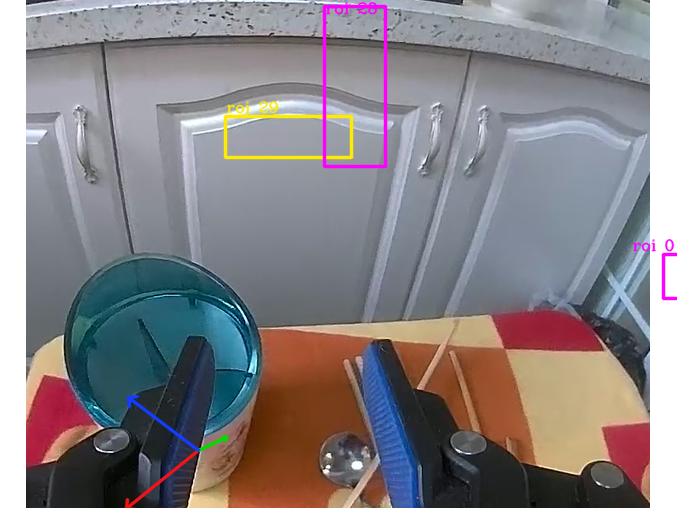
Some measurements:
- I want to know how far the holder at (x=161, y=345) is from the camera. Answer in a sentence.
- The holder at (x=161, y=345) lies at roughly 315 millimetres from the camera.
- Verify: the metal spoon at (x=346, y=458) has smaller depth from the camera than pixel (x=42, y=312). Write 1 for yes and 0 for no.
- 1
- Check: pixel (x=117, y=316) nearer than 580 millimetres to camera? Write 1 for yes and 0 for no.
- 1
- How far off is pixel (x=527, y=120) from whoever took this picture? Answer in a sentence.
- Along the camera's viewing axis, pixel (x=527, y=120) is 628 millimetres out.
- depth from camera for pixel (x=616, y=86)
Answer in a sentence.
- In this image, the depth of pixel (x=616, y=86) is roughly 606 millimetres.
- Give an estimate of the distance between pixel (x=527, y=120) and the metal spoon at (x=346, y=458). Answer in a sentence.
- The distance of pixel (x=527, y=120) from the metal spoon at (x=346, y=458) is about 521 millimetres.
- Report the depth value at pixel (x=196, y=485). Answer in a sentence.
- Pixel (x=196, y=485) appears at a camera distance of 302 millimetres.
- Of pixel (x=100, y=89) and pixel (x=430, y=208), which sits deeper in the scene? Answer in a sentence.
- From the camera's viewpoint, the farther of pixel (x=100, y=89) and pixel (x=430, y=208) is pixel (x=430, y=208).
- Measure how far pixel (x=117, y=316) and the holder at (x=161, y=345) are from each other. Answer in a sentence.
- Between pixel (x=117, y=316) and the holder at (x=161, y=345), the distance is 40 millimetres.
